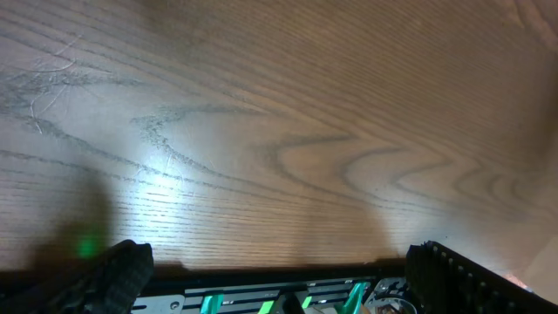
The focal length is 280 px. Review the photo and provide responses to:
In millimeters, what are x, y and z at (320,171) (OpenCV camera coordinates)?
(45, 16, 321)

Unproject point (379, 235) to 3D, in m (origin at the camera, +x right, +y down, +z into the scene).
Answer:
(0.151, 0.120, 0.433)

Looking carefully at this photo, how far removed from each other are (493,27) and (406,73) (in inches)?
4.83

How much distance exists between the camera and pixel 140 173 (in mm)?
243

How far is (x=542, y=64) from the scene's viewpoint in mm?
383

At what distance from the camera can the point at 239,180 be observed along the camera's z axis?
0.937 ft

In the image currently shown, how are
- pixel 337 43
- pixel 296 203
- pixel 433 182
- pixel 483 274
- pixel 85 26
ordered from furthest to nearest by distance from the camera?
pixel 433 182 → pixel 296 203 → pixel 337 43 → pixel 85 26 → pixel 483 274

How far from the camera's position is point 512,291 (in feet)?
0.201

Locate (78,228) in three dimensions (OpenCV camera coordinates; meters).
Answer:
(-0.177, 0.062, 0.246)

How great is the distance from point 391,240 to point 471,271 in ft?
1.368

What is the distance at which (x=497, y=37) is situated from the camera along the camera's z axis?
0.327m

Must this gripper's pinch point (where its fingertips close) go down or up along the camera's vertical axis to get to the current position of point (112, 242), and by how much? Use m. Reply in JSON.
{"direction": "down", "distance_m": 0.046}

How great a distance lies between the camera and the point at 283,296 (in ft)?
1.232

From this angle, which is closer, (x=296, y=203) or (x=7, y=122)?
(x=7, y=122)

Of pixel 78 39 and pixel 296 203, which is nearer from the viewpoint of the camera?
pixel 78 39

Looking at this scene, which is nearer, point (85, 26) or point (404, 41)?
point (85, 26)

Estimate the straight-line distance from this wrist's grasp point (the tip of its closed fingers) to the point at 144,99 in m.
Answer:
0.177

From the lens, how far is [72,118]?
0.668 feet

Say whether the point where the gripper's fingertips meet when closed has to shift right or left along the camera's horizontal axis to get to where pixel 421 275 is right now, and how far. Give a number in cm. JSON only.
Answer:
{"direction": "right", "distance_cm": 4.4}

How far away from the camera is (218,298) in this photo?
0.322 m

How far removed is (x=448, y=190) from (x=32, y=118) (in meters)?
0.512

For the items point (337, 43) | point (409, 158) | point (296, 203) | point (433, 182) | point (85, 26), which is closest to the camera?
point (85, 26)

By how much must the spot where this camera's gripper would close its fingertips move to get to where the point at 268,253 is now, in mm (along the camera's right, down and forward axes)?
(-15, 87, 260)

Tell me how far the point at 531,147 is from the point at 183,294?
588mm

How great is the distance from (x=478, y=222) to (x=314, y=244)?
37.4 cm

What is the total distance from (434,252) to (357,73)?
228mm

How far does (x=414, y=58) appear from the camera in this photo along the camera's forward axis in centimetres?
29.6
